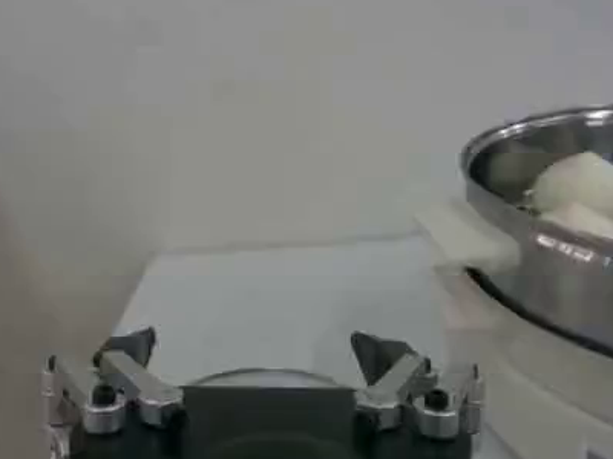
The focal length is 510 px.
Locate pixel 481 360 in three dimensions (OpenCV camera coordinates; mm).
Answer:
(137, 104, 430)

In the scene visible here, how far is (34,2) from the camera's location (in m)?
0.622

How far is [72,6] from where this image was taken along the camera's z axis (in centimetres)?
62.7

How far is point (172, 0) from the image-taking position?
2.059 feet

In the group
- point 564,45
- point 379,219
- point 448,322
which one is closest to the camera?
point 448,322

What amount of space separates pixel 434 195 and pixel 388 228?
3.17 inches

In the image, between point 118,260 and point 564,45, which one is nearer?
point 564,45

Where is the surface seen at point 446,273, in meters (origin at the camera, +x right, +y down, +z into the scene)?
(0.112, 0.035, 0.436)

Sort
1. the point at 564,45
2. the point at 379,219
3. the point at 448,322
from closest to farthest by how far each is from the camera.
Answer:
the point at 448,322, the point at 564,45, the point at 379,219

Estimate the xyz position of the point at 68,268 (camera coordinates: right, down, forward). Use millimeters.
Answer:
(-404, 67, 812)

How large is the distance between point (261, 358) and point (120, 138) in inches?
15.09

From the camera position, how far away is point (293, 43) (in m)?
0.653

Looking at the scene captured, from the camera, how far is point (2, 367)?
0.918 meters

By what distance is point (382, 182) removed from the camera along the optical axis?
741mm

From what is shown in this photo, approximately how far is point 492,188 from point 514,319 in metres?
0.152

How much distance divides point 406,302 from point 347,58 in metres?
0.317

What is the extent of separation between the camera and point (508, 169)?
1.608ft

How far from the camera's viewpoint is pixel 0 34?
64.0cm

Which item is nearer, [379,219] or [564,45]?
[564,45]

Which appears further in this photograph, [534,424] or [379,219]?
[379,219]

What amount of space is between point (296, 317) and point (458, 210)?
0.286m

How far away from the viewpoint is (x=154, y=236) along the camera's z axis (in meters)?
0.783

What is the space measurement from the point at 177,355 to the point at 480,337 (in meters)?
0.335
